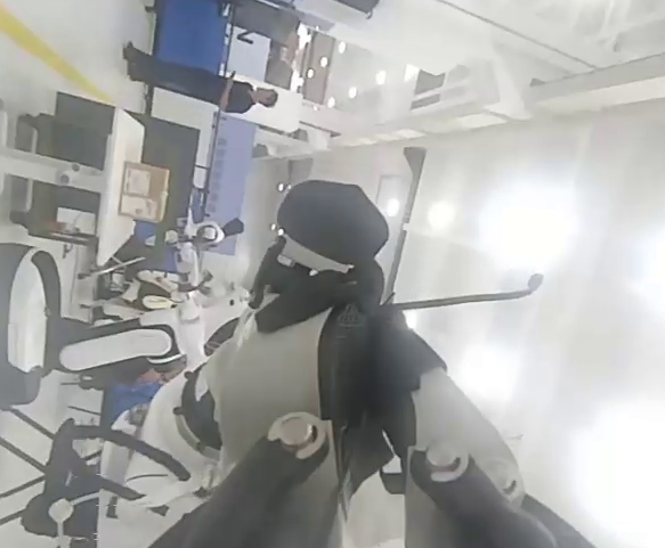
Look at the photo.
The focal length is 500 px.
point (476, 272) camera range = 548 centimetres.
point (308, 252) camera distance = 25 centimetres.
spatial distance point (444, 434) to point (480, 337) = 532 centimetres.
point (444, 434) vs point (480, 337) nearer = Point (444, 434).
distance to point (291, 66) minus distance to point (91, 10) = 258 centimetres.
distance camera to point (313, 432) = 9 centimetres.
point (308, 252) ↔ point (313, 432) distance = 16 centimetres.
